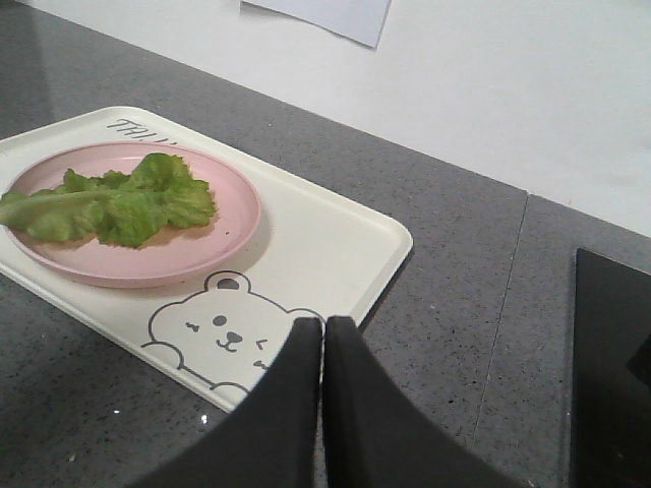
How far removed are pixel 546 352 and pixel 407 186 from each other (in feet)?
0.835

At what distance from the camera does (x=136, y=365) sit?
0.324 metres

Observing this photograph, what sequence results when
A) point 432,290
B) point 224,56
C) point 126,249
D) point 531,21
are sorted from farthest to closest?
point 224,56 > point 531,21 > point 432,290 > point 126,249

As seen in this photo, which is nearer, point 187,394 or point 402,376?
point 187,394

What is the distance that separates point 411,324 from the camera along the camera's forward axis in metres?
0.409

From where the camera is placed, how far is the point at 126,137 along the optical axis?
0.555m

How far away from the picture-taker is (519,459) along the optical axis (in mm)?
328

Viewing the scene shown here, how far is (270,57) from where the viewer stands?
2.363 feet

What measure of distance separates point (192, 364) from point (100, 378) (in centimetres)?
5.5

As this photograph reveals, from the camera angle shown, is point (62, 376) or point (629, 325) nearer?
point (62, 376)

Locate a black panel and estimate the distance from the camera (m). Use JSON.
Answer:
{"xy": [610, 347], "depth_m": 0.432}

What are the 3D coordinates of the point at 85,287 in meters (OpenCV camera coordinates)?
(-0.169, 0.044, 0.361)

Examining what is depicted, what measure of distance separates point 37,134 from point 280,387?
20.52 inches

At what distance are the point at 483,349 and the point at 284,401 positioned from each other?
1.180ft

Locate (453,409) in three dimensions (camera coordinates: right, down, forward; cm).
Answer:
(9.0, 12.7, 35.0)

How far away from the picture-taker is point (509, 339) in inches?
16.59

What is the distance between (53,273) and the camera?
1.191 feet

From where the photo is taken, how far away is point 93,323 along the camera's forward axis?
33.4 cm
